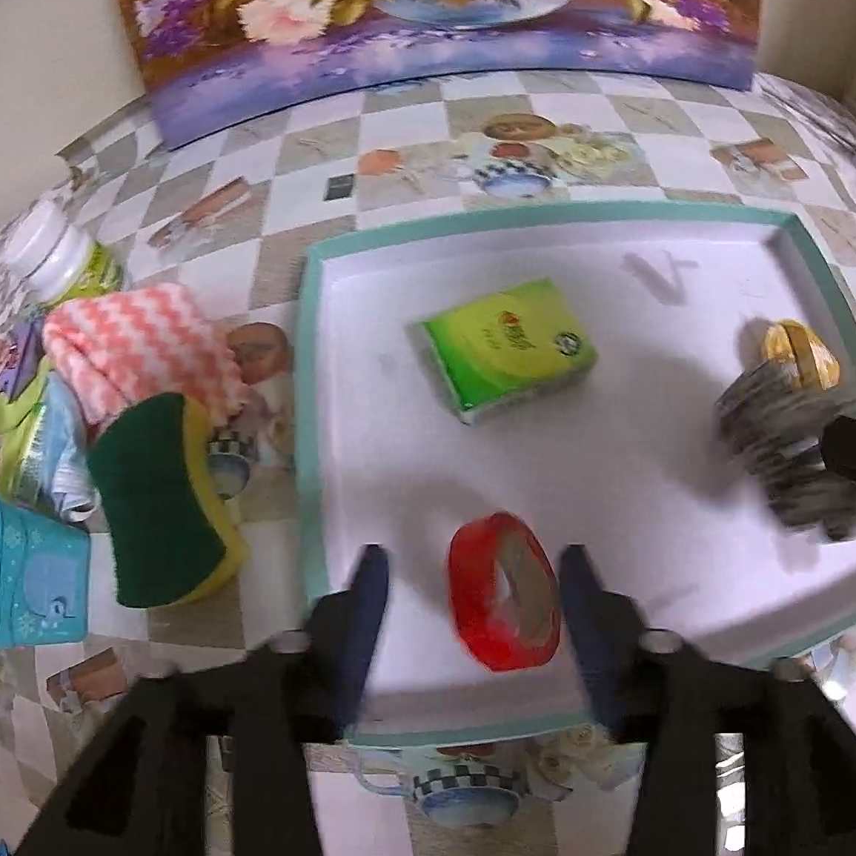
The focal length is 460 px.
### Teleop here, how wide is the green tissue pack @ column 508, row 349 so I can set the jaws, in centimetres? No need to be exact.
About 6cm

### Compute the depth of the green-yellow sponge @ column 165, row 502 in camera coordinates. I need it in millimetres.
About 175mm

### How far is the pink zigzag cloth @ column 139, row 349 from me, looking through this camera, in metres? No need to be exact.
About 0.19m

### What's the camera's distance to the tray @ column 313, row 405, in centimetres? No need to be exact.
About 19cm

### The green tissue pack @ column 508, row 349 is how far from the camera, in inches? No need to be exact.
About 7in

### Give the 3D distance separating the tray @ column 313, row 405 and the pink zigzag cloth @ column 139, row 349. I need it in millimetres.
About 106mm

